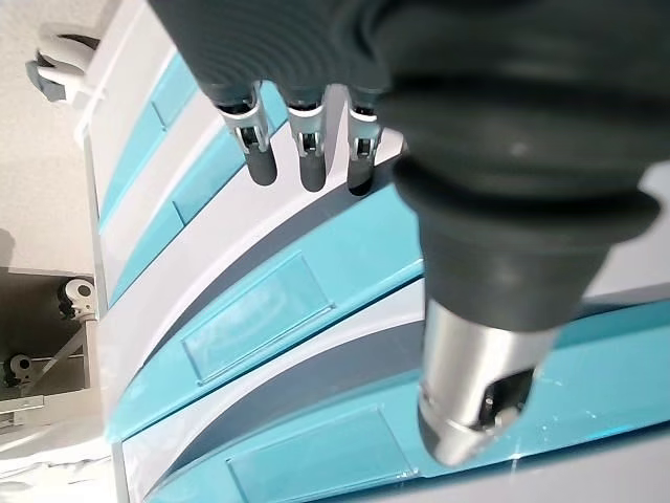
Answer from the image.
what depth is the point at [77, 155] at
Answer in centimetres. 76.1 centimetres.
